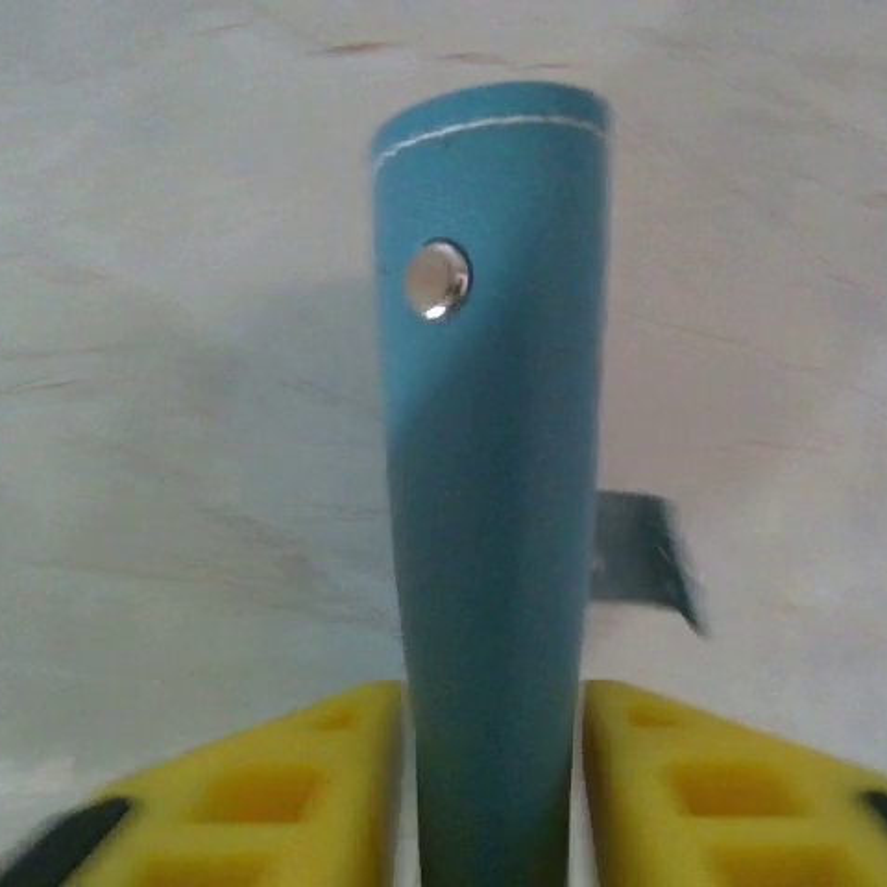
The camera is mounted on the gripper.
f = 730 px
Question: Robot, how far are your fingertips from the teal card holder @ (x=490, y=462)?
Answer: approx 46 millimetres

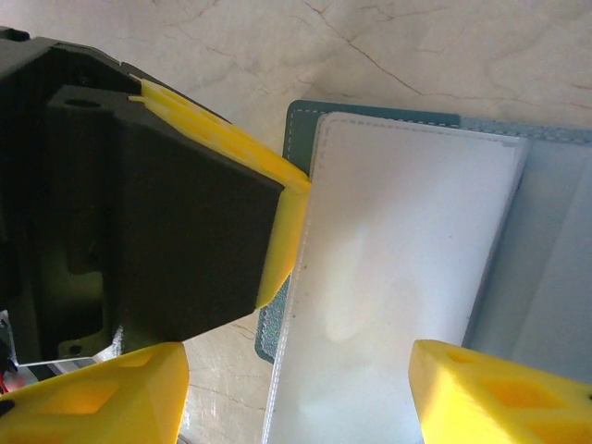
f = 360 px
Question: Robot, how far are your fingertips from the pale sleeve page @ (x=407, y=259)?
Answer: approx 47 millimetres

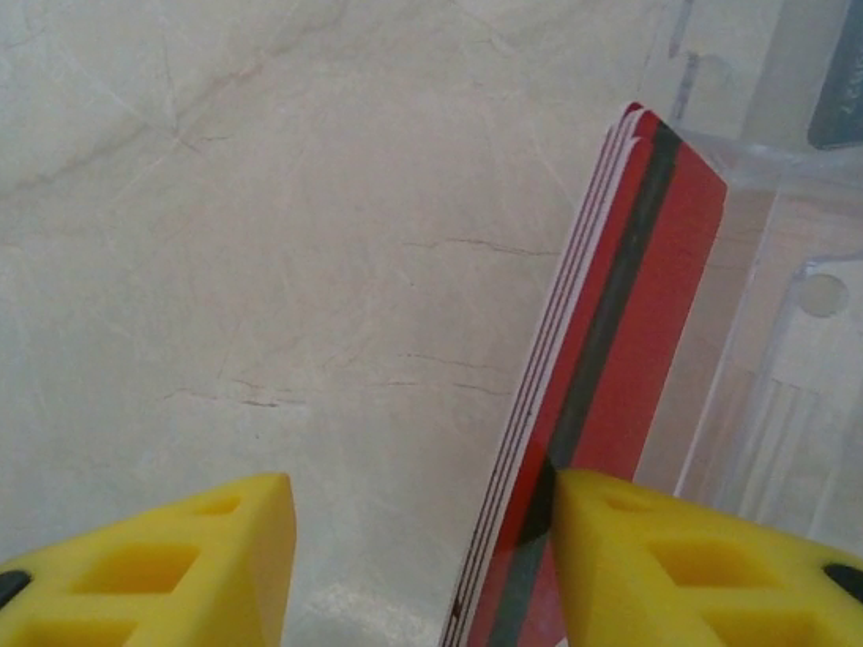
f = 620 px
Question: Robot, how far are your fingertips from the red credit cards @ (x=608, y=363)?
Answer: approx 36 millimetres

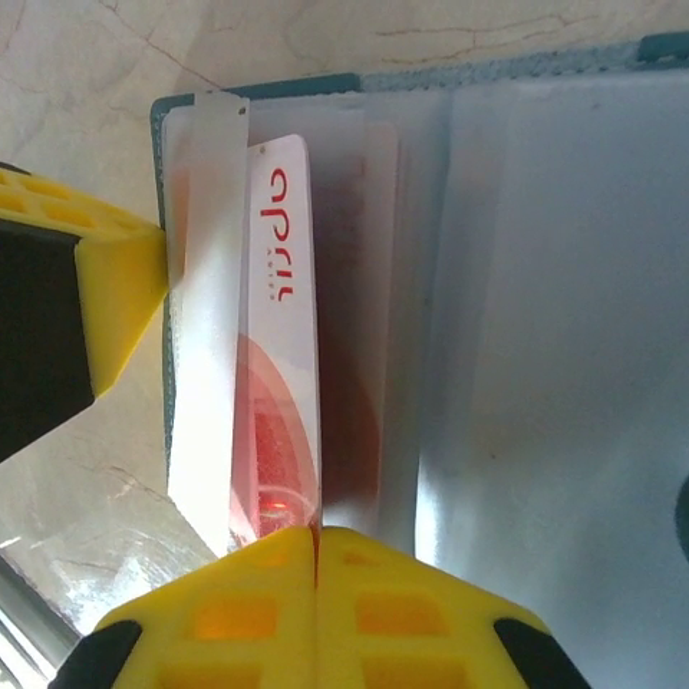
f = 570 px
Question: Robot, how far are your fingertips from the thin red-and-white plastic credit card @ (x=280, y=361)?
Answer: approx 35 millimetres

